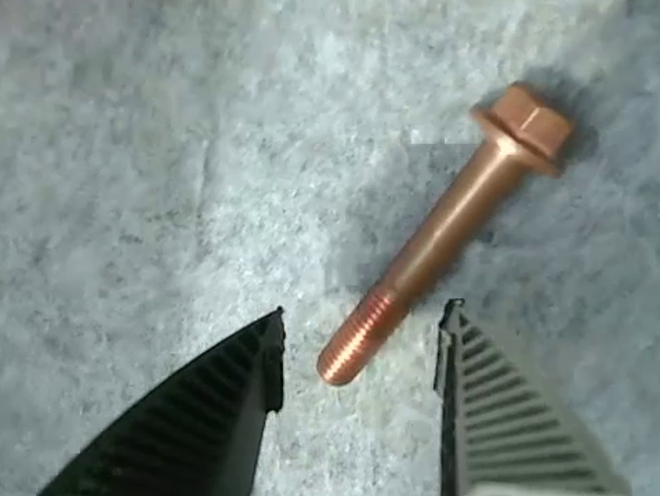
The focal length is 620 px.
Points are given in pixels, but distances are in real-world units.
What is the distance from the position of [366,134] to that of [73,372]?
3.68 inches

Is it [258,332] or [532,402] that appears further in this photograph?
[258,332]

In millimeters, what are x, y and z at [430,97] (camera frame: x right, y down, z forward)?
(20, -29, 121)

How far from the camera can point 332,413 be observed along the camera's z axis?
0.504ft

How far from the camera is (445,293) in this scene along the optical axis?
0.454ft

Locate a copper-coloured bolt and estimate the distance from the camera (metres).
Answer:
(446, 234), 0.126 metres

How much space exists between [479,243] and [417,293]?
17 mm

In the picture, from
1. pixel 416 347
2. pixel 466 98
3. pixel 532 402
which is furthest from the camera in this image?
pixel 416 347

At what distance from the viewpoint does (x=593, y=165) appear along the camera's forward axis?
124 mm

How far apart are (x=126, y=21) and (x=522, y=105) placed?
0.077m

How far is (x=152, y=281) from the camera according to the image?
0.143 metres

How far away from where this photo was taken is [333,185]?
13.0 centimetres

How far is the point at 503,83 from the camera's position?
0.119m

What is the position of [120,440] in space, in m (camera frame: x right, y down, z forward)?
(-0.030, 0.028, 0.091)

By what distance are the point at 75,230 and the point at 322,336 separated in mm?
61

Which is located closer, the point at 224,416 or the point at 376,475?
the point at 224,416

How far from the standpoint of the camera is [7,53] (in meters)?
0.124

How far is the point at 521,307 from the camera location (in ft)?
0.453
